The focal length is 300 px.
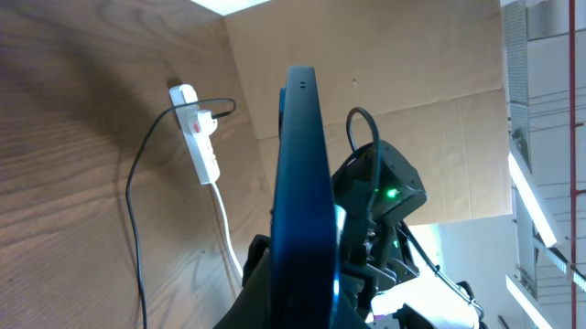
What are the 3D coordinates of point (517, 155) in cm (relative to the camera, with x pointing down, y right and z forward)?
(-9.4, 225.4, 298.7)

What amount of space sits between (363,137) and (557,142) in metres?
2.96

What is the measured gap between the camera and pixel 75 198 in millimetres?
345

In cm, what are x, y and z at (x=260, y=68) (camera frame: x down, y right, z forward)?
(-31.0, -11.3, 95.7)

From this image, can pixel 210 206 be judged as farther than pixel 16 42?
Yes

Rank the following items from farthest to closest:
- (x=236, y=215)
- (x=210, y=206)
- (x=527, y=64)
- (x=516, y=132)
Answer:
(x=516, y=132), (x=527, y=64), (x=236, y=215), (x=210, y=206)

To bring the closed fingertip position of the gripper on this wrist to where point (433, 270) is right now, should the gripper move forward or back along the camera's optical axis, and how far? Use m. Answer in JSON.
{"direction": "forward", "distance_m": 0.268}

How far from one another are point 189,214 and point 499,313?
4.59 m

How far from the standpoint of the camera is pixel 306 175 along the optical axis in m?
0.07

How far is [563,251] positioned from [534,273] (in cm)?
39.3

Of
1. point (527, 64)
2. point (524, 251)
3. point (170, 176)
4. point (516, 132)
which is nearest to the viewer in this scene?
point (170, 176)

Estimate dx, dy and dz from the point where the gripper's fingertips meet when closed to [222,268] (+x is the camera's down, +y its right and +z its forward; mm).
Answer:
(192, -158, 554)

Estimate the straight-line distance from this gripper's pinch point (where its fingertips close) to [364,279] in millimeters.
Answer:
148

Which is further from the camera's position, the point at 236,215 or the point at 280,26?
the point at 280,26

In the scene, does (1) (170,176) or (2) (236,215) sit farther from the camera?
(2) (236,215)

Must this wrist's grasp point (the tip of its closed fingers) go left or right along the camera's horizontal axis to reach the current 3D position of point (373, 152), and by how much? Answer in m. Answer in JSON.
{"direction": "right", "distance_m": 0.070}

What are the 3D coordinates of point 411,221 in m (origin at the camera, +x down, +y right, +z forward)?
(0.191, 0.392, 1.003)

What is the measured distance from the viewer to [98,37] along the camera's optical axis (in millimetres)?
424

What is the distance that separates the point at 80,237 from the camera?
1.120ft

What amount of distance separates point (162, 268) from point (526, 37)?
3517 millimetres

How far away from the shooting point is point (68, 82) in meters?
0.36

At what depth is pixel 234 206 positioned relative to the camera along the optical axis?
0.76 metres

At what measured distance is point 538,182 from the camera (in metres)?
2.95

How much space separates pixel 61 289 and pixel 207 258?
29.8cm

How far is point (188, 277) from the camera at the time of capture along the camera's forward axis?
52.5cm

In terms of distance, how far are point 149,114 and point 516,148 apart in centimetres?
361.0

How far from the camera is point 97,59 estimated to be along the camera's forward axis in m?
0.41
